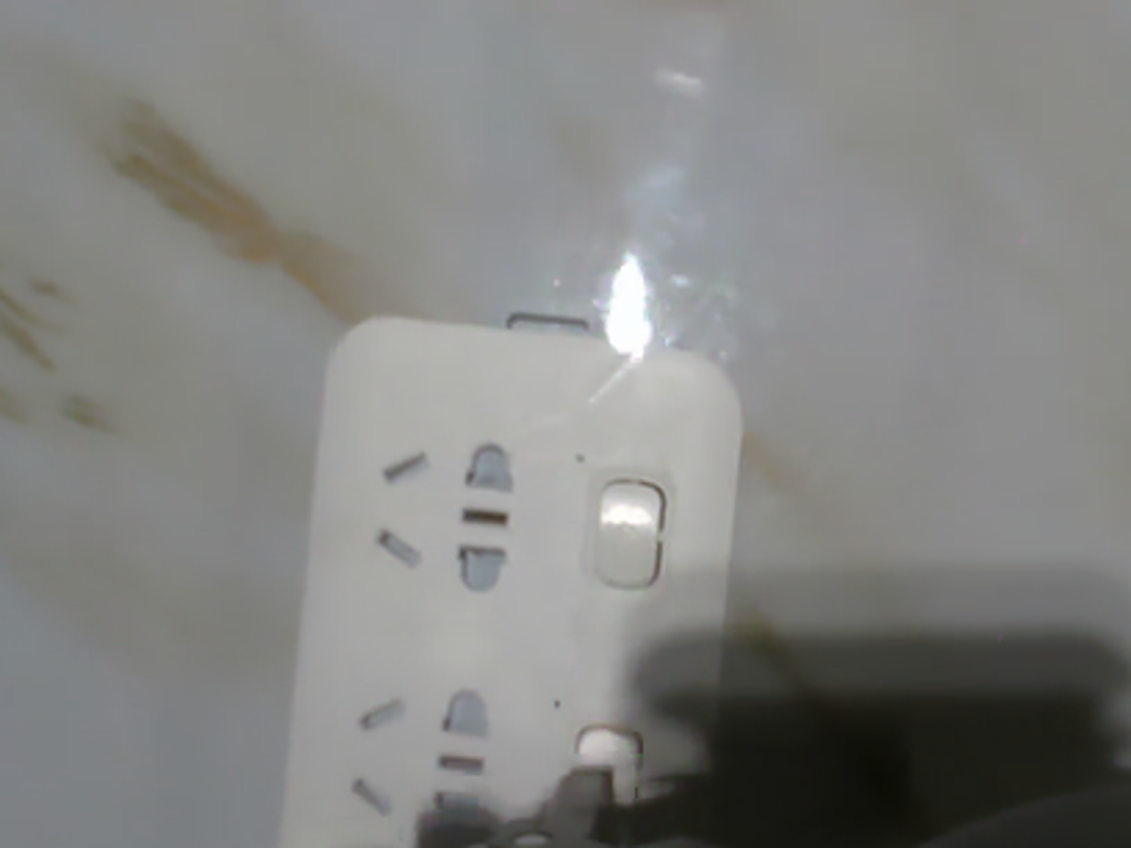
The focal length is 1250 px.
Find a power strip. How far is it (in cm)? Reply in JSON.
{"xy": [522, 508], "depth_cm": 21.7}
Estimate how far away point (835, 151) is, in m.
0.25
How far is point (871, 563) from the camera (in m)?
0.25
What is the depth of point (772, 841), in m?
0.25
